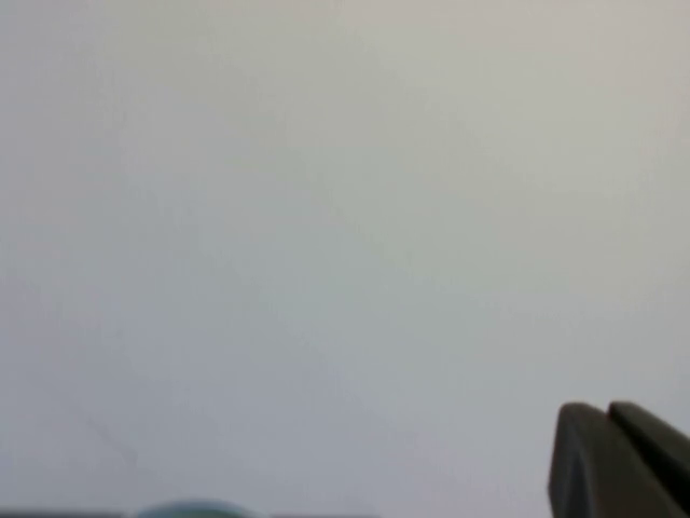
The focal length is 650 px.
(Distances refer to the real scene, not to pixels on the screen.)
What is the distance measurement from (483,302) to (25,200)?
29.6cm

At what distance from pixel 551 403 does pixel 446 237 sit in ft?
0.452

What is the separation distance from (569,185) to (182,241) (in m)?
0.255

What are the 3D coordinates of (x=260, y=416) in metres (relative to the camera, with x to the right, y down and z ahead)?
(-0.050, 0.098, 0.429)

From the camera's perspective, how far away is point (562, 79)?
1.393ft

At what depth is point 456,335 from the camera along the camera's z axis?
0.437 metres

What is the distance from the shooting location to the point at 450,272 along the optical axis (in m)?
0.431

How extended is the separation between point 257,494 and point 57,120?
269 mm

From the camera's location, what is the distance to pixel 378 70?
0.411 metres

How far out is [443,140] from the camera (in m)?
0.421

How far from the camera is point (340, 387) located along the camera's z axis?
432mm

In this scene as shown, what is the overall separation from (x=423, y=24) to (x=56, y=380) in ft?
1.051

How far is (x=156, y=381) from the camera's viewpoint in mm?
418

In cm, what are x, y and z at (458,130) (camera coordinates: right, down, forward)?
(7.9, -8.8, 42.1)

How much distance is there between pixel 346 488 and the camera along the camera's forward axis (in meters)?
0.442

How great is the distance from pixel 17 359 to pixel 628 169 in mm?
411

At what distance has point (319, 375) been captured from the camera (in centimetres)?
42.9

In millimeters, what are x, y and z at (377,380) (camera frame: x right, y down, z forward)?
(28, 76, 435)
